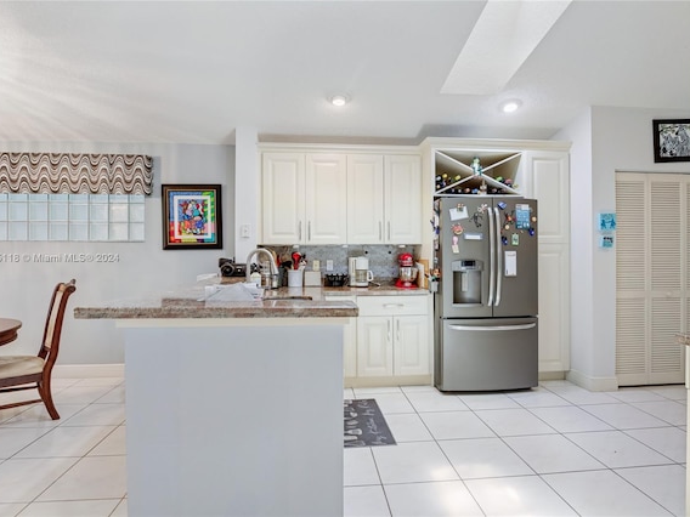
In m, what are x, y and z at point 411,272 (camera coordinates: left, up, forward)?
(-0.68, -0.14, 4.03)

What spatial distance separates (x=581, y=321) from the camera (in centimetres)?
362

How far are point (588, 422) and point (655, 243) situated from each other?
189 cm

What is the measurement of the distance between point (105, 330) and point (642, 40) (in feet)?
17.4

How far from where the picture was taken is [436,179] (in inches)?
150

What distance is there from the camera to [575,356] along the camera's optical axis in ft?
12.2

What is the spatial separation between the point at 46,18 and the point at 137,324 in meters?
2.24

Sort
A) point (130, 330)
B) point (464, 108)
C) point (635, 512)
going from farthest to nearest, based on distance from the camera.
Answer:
point (464, 108), point (635, 512), point (130, 330)

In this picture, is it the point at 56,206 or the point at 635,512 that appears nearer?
the point at 635,512

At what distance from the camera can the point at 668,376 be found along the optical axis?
3596 millimetres

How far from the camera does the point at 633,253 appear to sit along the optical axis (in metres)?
3.55

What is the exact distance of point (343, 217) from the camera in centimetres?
387

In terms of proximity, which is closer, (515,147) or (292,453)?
(292,453)

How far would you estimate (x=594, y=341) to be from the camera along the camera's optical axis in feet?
11.5

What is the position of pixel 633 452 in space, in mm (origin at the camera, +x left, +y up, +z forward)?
(-1781, -1195, 2387)

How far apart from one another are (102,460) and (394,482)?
1712 millimetres

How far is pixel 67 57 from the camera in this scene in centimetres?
279

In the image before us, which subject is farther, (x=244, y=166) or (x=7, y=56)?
(x=244, y=166)

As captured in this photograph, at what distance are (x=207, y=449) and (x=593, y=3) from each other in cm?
339

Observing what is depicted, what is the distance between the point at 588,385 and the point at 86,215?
5.10 metres

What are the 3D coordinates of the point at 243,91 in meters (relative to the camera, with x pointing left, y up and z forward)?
(0.83, 1.38, 3.24)

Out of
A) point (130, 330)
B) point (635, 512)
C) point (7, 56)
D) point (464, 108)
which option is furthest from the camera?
point (464, 108)

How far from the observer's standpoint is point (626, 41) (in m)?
2.85
